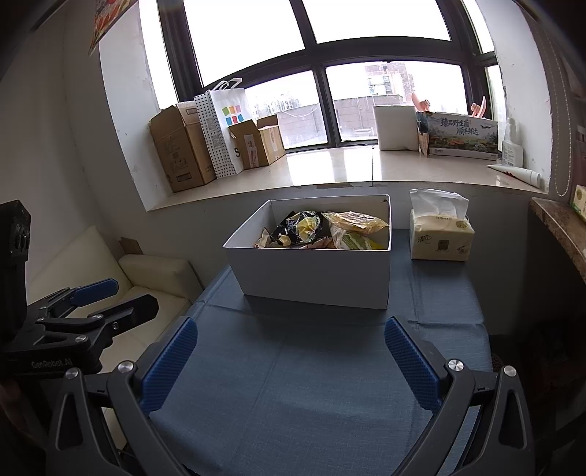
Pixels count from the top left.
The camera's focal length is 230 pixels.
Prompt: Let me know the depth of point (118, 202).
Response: Roughly 35.5 inches

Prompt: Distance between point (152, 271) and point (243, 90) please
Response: Roughly 39.6 inches

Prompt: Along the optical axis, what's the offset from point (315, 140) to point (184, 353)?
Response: Roughly -36.4 inches

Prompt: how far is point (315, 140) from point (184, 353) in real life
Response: Roughly 44.1 inches

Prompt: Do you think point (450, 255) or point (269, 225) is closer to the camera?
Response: Point (450, 255)

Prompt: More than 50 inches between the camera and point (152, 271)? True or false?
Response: False

